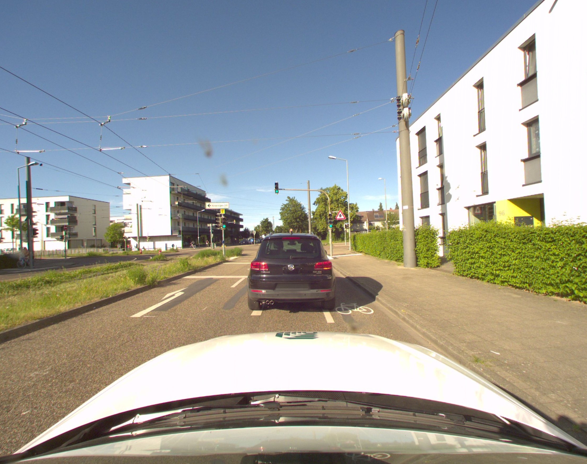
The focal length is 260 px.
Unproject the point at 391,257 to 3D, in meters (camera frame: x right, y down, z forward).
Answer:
(5.21, 1.35, 13.67)

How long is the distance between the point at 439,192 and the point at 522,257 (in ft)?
33.8

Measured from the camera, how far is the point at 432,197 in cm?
1588

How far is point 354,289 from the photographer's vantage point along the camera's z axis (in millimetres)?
7413

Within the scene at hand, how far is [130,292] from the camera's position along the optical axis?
7014 millimetres

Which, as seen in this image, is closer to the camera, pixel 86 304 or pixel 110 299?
pixel 86 304

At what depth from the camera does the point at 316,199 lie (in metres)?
50.8

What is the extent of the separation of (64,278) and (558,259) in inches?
632

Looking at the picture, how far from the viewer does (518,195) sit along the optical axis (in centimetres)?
990

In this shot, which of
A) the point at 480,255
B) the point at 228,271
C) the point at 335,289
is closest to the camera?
the point at 335,289

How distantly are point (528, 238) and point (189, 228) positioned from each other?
68212 millimetres

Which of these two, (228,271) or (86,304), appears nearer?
(86,304)

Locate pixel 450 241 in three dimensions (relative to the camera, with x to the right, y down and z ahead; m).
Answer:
(5.14, 0.30, 8.39)

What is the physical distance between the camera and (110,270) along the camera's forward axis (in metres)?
13.7

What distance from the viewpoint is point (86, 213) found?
63872mm

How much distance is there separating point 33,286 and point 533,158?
1881 centimetres

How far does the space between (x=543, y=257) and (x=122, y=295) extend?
9.96 m

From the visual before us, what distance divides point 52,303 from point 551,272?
35.7ft

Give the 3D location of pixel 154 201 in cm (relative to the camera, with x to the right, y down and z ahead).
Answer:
(-3103, -668, 5698)

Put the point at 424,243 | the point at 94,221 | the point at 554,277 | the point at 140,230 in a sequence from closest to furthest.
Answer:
the point at 554,277
the point at 424,243
the point at 140,230
the point at 94,221

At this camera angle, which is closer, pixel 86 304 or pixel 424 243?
pixel 86 304

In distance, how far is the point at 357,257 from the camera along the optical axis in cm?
1702

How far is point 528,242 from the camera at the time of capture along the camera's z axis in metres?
5.79
